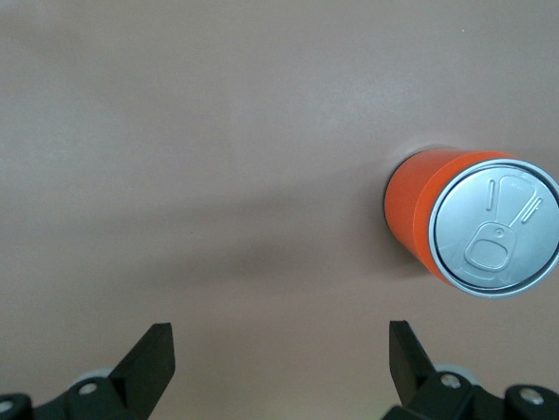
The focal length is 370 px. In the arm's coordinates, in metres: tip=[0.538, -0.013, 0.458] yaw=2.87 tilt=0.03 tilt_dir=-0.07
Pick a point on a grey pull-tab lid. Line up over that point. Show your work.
Grey pull-tab lid: pixel (498, 227)
Where the gripper would land: (304, 195)
Error right in the picture ≈ 0.228 m
Error up in the picture ≈ -0.016 m
Picture right, in the arm's axes = (cos(yaw), sin(yaw)) = (cos(2.87), sin(2.87)) = (-0.963, 0.268)
Picture up, in the arm's axes = (-sin(yaw), cos(yaw)) = (-0.268, -0.963)
Move = error right · picture right + error up · picture up = 0.228 · (-0.963, 0.268) + (-0.016) · (-0.268, -0.963) = (-0.215, 0.077) m
New position = tip + move = (0.538, -0.013) + (-0.215, 0.077) = (0.323, 0.064) m
Distance to move = √((-0.215)² + 0.077²) = 0.228 m
Lined up before the move (within 0.02 m)? 0.228 ≥ 0.02, so no
